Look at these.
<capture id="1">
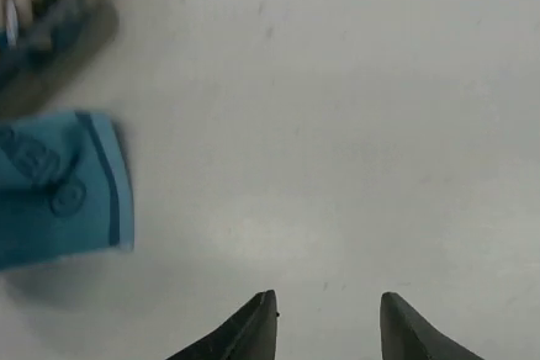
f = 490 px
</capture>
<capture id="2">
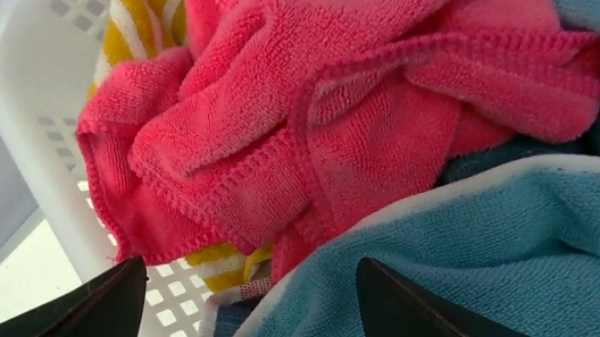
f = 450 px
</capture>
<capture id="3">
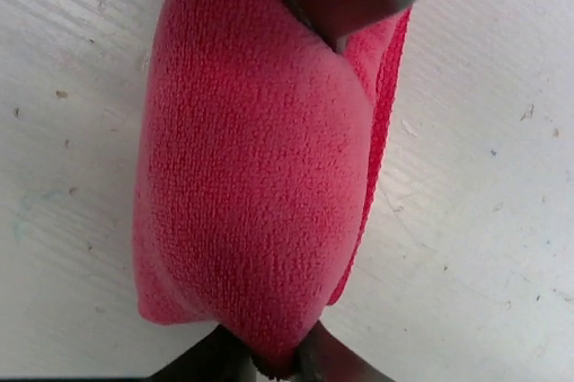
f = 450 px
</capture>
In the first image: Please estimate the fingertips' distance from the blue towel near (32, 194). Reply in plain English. 414 millimeters from the fingertips.
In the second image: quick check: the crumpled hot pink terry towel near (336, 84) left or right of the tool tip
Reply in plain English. I'd say right.
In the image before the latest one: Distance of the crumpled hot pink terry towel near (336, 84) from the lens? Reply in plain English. About 118 millimeters.
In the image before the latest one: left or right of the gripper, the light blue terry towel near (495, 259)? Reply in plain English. Pretty sure it's right.
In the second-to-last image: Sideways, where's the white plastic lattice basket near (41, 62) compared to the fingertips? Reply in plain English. My estimate is 101 millimeters to the left.
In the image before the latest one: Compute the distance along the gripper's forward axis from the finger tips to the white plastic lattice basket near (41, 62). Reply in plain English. Looks like 112 millimeters.
